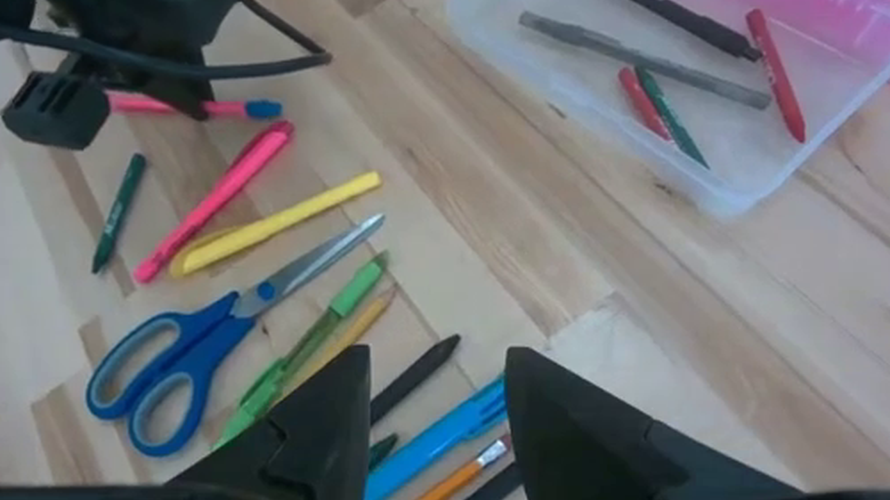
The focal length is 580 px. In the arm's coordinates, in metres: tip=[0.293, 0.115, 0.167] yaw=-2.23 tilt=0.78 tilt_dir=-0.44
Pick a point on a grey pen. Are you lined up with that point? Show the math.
Grey pen: at (566, 32)
Where the gripper would land if lowered vertically: (488, 456)
Gap right in the picture: about 0.065 m
Gap up in the picture: about 0.249 m
Picture right, in the arm's axes = (cos(yaw), sin(yaw)) = (cos(-2.23), sin(-2.23)) = (-0.612, -0.790)
Picture up, in the arm's axes = (-sin(yaw), cos(yaw)) = (0.790, -0.612)
Move = gap right * picture right + gap up * picture up = 0.065 * (-0.612, -0.790) + 0.249 * (0.790, -0.612) = (0.157, -0.204) m
Target = tip + move = (0.293, 0.115) + (0.157, -0.204) = (0.450, -0.089) m
Distance to move = sqrt(0.157^2 + (-0.204)^2) = 0.257 m
Lined up (within 0.02 m)? 0.257 >= 0.02, so no
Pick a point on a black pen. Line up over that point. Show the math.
Black pen: at (721, 36)
Where the gripper would land if lowered vertically: (488, 456)
Gap right in the picture: about 0.147 m
Gap up in the picture: about 0.225 m
Picture right, in the arm's axes = (cos(yaw), sin(yaw)) = (cos(-2.23), sin(-2.23)) = (-0.612, -0.790)
Picture up, in the arm's axes = (-sin(yaw), cos(yaw)) = (0.790, -0.612)
Move = gap right * picture right + gap up * picture up = 0.147 * (-0.612, -0.790) + 0.225 * (0.790, -0.612) = (0.088, -0.254) m
Target = tip + move = (0.293, 0.115) + (0.088, -0.254) = (0.381, -0.139) m
Distance to move = sqrt(0.088^2 + (-0.254)^2) = 0.269 m
Lined up already (within 0.02 m)? 0.269 >= 0.02, so no
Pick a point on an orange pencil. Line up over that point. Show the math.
Orange pencil: at (460, 479)
Where the gripper would land if lowered vertically: (488, 456)
Gap right in the picture: about -0.015 m
Gap up in the picture: about -0.010 m
Picture right, in the arm's axes = (cos(yaw), sin(yaw)) = (cos(-2.23), sin(-2.23)) = (-0.612, -0.790)
Picture up, in the arm's axes = (-sin(yaw), cos(yaw)) = (0.790, -0.612)
Move = gap right * picture right + gap up * picture up = -0.015 * (-0.612, -0.790) + (-0.010) * (0.790, -0.612) = (0.001, 0.018) m
Target = tip + move = (0.293, 0.115) + (0.001, 0.018) = (0.294, 0.133) m
Distance to move = sqrt(0.001^2 + 0.018^2) = 0.018 m
Lined up already (within 0.02 m)? 0.018 < 0.02, so yes
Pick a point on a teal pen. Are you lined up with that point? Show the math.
Teal pen: at (136, 168)
Where the gripper would land if lowered vertically: (488, 456)
Gap right in the picture: about -0.224 m
Gap up in the picture: about 0.192 m
Picture right, in the arm's axes = (cos(yaw), sin(yaw)) = (cos(-2.23), sin(-2.23)) = (-0.612, -0.790)
Picture up, in the arm's axes = (-sin(yaw), cos(yaw)) = (0.790, -0.612)
Move = gap right * picture right + gap up * picture up = -0.224 * (-0.612, -0.790) + 0.192 * (0.790, -0.612) = (0.289, 0.059) m
Target = tip + move = (0.293, 0.115) + (0.289, 0.059) = (0.582, 0.174) m
Distance to move = sqrt(0.289^2 + 0.059^2) = 0.295 m
Lined up (within 0.02 m)? 0.295 >= 0.02, so no
